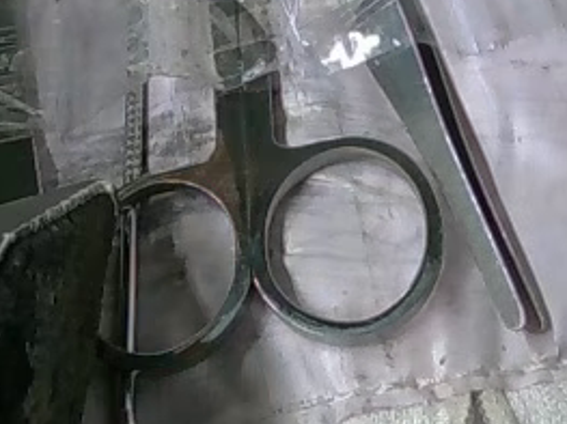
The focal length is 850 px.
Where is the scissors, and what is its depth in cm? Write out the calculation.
Location: (253, 171)
Opposite edges: (156, 174), (426, 300)
Size in pixels = √((426 - 156)² + (300 - 174)²) = 298 px
Real size ≈ 3.6 cm
Distance = focal length × real size / size in pixels = 850 × 3.6 / 298 = 10.3 cm
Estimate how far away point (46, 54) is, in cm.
11.9
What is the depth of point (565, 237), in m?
0.10
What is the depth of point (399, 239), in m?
0.10
